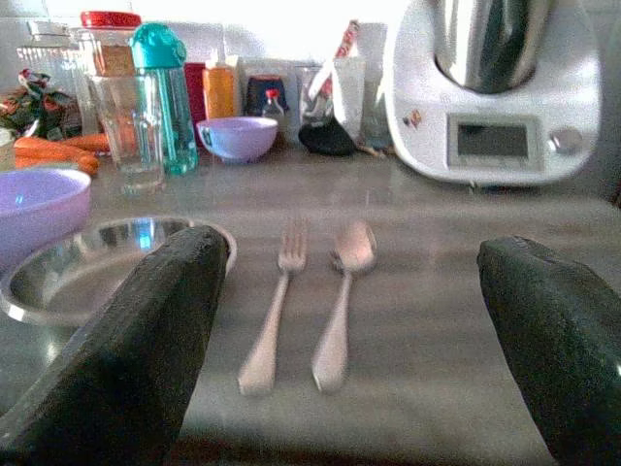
Give an estimate of the distance between pixel x=267, y=117 and pixel x=353, y=282.
1) 30.0 centimetres
2) 51.7 centimetres
=> 2
is pixel x=417, y=70 further away than 80 centimetres from cam
1) No
2) Yes
=> 1
Tell me which of pixel x=316, y=100 and pixel x=407, y=179 is more distant from the lens.
1) pixel x=407, y=179
2) pixel x=316, y=100
=> 2
